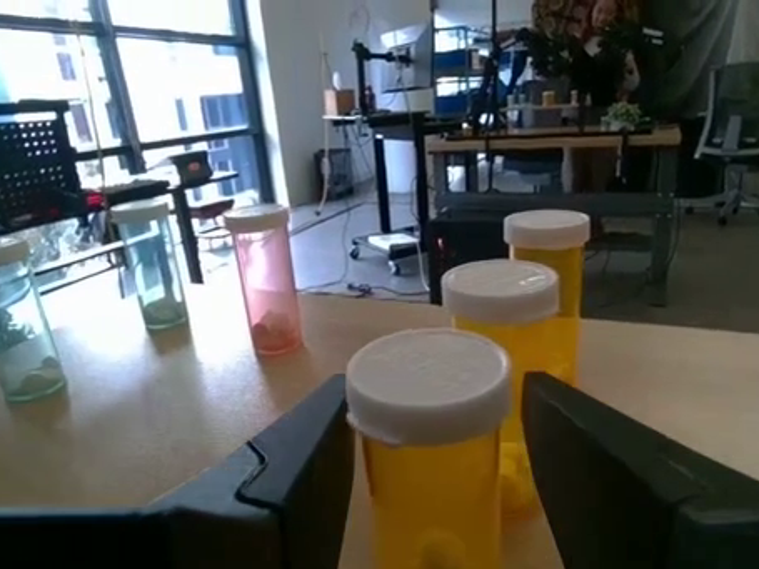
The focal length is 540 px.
What's the distance from my viewpoint to the pink bottle at (x=257, y=224)?
21.5 cm

Tell me the actual length of the pink bottle at (x=257, y=224).
6.5 cm

would the white cap at (x=427, y=389) be more than 4 cm across
no

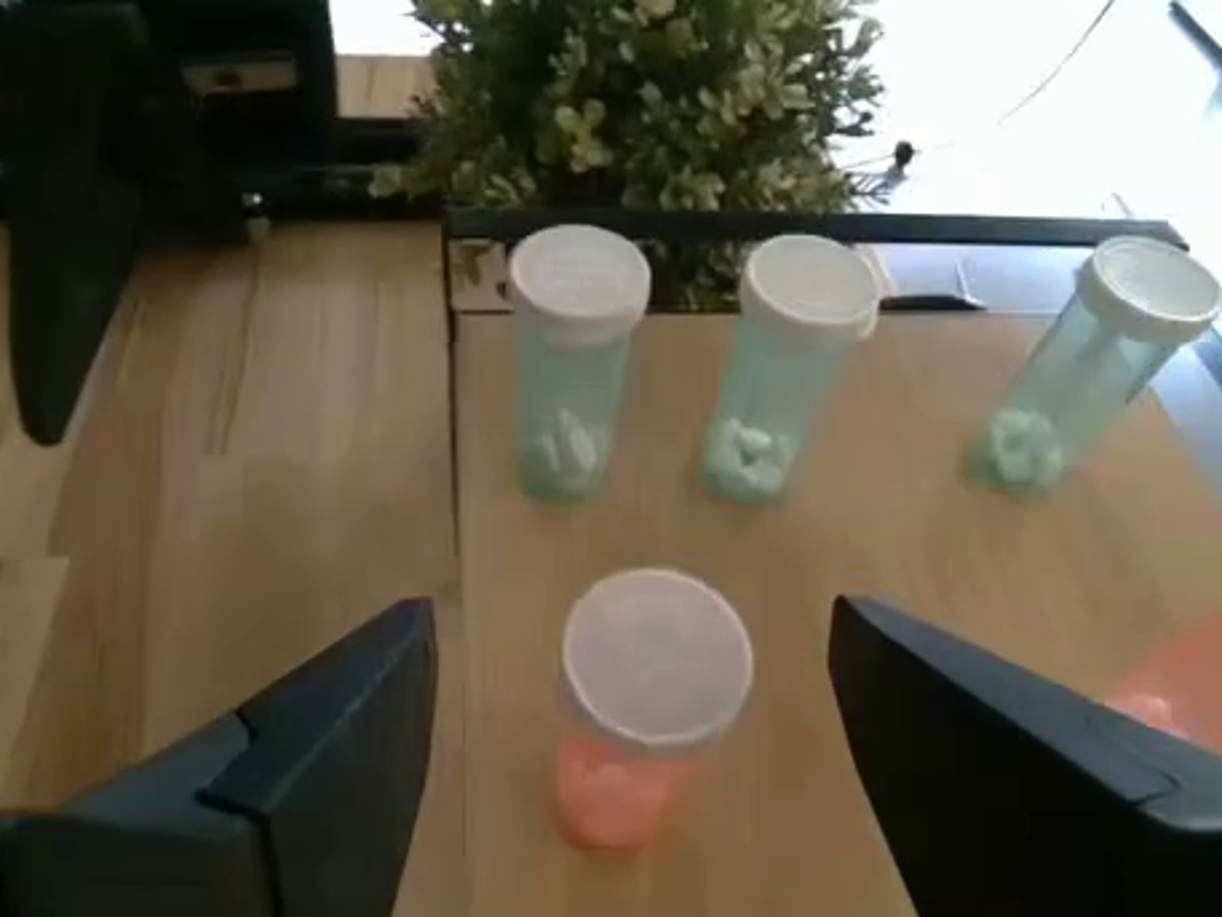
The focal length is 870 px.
What's the distance from my viewpoint to the white cap at (x=581, y=268)?
16.4 cm

